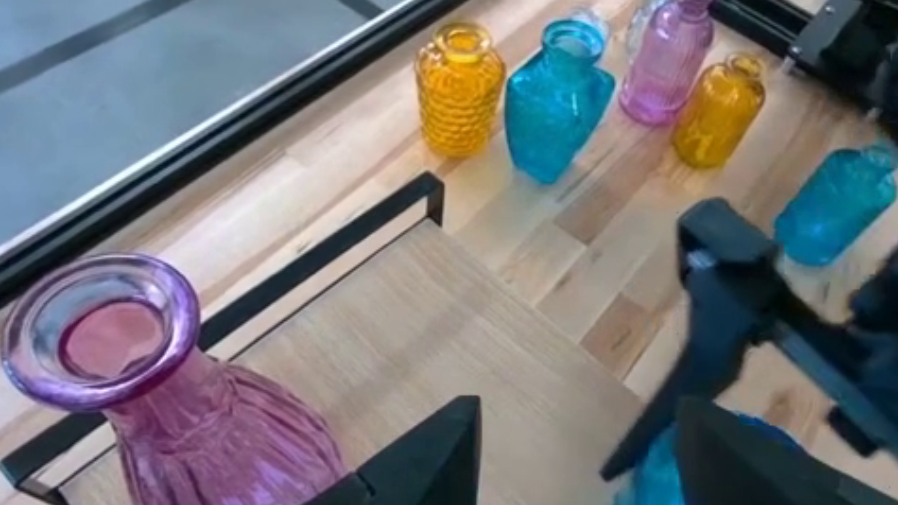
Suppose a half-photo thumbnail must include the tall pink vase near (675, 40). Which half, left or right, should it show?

right

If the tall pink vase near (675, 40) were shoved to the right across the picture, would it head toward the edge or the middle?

the edge

